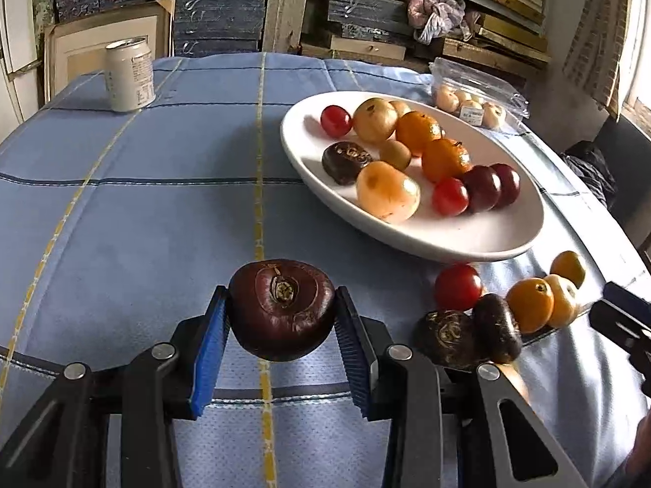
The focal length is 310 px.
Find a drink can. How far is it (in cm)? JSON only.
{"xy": [127, 58], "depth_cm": 29.3}
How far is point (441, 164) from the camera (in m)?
0.24
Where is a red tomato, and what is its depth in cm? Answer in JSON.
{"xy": [459, 287], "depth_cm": 15.5}
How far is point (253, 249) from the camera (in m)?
0.20
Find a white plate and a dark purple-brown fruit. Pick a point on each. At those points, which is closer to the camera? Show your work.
White plate: pixel (492, 235), depth ≈ 21.0 cm
Dark purple-brown fruit: pixel (282, 307), depth ≈ 10.6 cm
Depths: 10.6 < 21.0
Closer to the camera: dark purple-brown fruit
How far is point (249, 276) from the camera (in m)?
0.11
